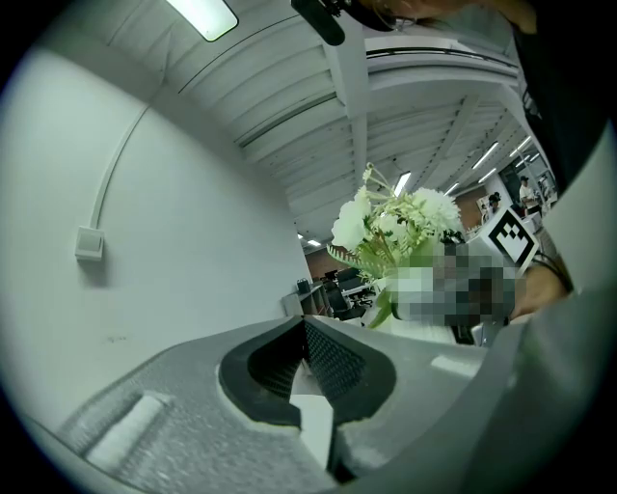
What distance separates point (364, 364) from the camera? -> 5.0 centimeters.
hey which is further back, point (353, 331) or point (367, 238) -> Point (367, 238).
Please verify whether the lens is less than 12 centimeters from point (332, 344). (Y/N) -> Y.
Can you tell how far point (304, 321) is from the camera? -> 9.9 centimeters.
